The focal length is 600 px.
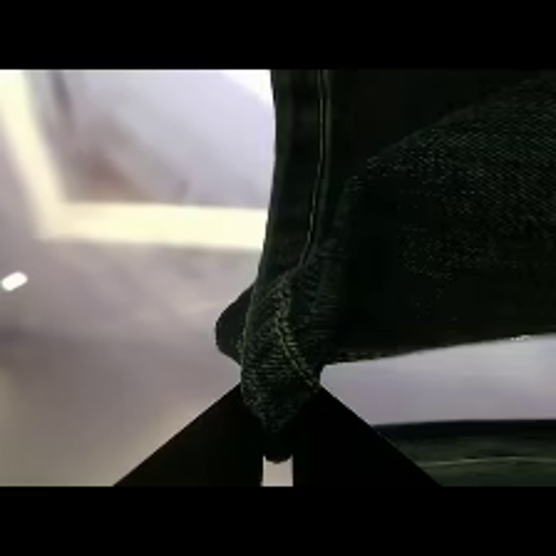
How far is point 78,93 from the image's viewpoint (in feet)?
0.770

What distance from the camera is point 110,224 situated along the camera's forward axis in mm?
263

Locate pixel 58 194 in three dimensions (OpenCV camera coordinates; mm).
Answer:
(-90, -42, 266)

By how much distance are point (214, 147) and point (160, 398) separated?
5.69 inches

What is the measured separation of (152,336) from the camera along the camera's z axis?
0.288 m

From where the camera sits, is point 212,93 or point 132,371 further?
point 132,371

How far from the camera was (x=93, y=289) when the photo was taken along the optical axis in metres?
0.288

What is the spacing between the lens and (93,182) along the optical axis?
25.5 cm

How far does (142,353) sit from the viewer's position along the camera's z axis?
297 millimetres

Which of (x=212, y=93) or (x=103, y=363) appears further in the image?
(x=103, y=363)

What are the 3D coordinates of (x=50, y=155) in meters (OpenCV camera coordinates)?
(-0.089, -0.057, 0.256)

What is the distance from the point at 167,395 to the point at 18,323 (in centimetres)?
9.3

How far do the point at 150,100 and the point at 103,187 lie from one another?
1.87 inches

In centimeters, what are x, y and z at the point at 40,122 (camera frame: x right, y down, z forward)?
(-9.1, -6.9, 24.9)

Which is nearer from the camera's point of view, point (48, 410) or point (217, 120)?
point (217, 120)

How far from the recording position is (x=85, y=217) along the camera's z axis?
267 millimetres

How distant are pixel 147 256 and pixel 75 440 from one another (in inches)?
6.21

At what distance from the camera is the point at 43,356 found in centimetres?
33.1

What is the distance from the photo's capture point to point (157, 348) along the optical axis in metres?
0.291

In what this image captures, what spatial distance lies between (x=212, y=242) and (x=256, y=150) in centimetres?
4.6

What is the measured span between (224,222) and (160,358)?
0.090m
